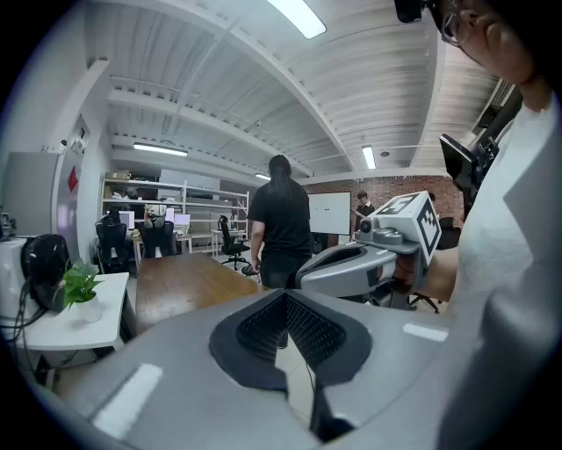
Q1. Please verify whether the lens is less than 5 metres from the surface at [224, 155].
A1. yes

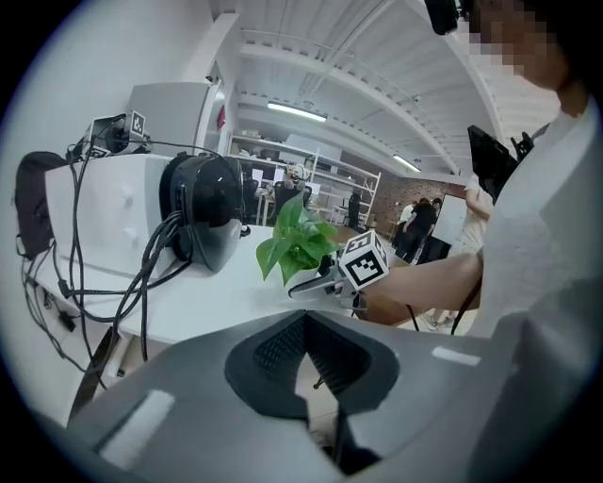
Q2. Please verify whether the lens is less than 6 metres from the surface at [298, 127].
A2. yes

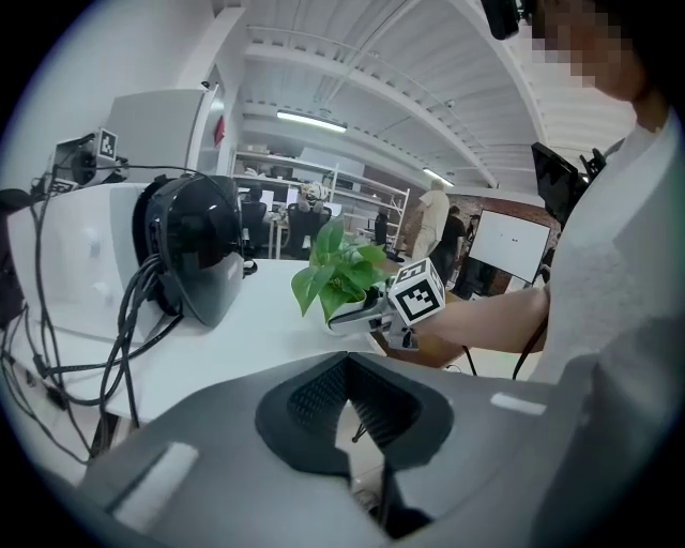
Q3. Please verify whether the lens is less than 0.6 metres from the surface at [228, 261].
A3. yes

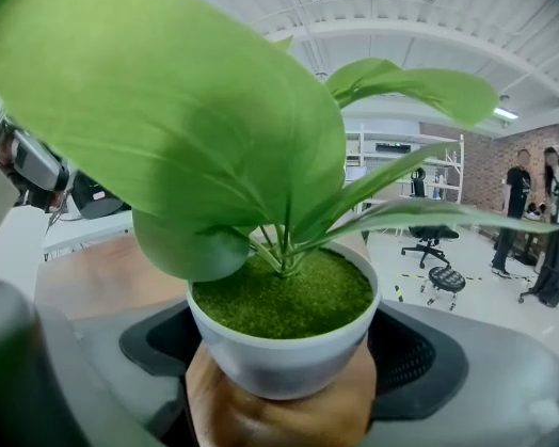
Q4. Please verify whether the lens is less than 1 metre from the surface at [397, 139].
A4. no

